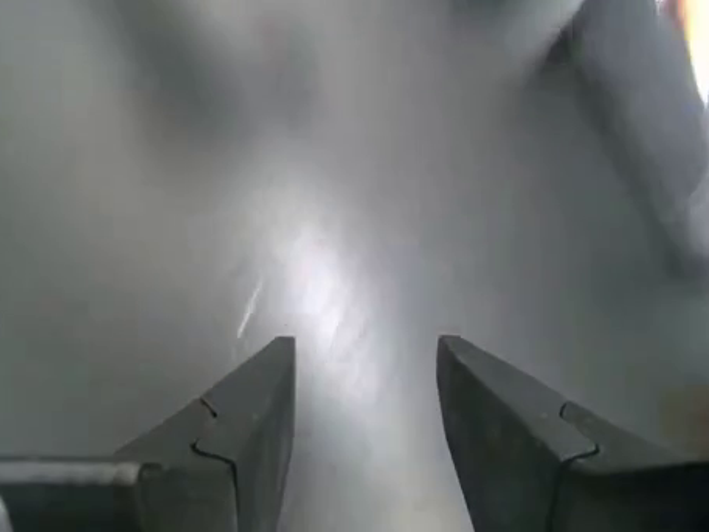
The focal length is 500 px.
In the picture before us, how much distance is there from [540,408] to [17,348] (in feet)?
0.687

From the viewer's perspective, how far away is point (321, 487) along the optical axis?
0.212m

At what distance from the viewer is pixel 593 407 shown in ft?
0.819

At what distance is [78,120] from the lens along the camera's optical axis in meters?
0.231

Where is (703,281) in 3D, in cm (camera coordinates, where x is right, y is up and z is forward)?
(18.7, -0.8, 28.3)

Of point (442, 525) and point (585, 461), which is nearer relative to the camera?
point (585, 461)

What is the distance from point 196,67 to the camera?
0.253 m

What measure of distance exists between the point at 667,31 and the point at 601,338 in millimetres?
162

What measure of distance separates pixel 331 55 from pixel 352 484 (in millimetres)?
216

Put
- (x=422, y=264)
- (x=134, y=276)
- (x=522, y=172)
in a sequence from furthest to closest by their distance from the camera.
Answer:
(x=522, y=172) → (x=422, y=264) → (x=134, y=276)

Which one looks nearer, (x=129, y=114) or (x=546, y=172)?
(x=129, y=114)

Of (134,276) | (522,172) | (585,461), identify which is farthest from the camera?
(522,172)

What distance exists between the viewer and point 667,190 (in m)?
0.268

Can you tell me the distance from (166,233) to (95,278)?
0.037 meters

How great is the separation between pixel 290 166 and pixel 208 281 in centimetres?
7.0

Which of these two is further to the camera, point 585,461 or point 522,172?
point 522,172

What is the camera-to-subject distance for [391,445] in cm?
22.3

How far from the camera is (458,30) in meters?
0.296

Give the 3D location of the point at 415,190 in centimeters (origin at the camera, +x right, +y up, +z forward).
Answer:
(3.0, 3.9, 26.1)

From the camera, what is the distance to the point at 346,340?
0.231 metres

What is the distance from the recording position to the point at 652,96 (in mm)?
259

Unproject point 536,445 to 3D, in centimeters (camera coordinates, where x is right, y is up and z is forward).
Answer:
(2.3, -2.3, 6.6)

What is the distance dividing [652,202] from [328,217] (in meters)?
0.175
